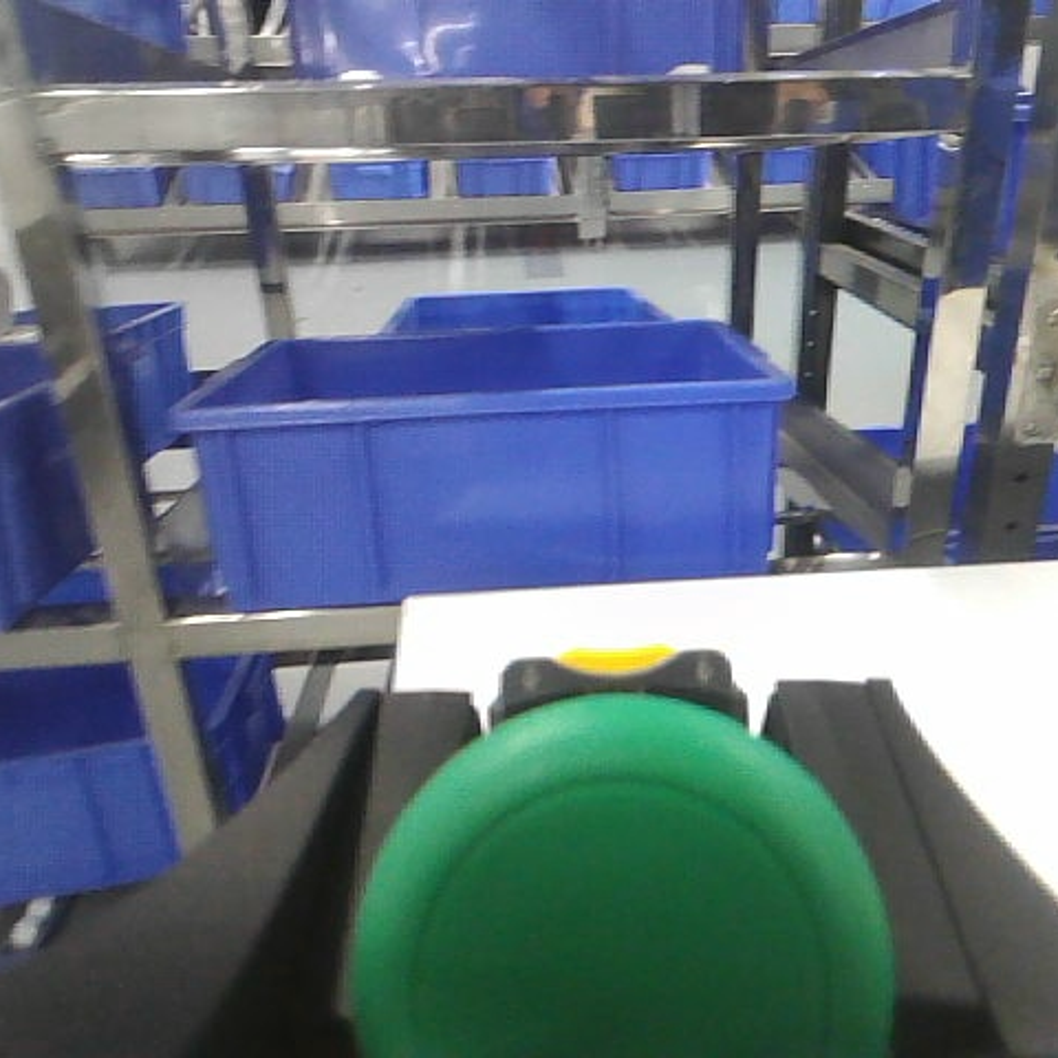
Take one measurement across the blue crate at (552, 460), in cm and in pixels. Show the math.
Real size ≈ 43.9 cm
Edges: (204, 478), (774, 449)
Size in the image = sqrt((774 - 204)^2 + (478 - 449)^2) = 571 px
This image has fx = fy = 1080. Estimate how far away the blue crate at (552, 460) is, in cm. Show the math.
Distance from the camera = focal length * real size / size in the image = 1080 * 43.9 / 571 = 83.0 cm
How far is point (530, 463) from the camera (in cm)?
84.1
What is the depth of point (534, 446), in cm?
83.6
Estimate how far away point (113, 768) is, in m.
1.12
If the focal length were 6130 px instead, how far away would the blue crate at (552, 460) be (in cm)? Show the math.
Distance from the camera = focal length * real size / size in the image = 6130 * 43.9 / 571 = 471.3 cm
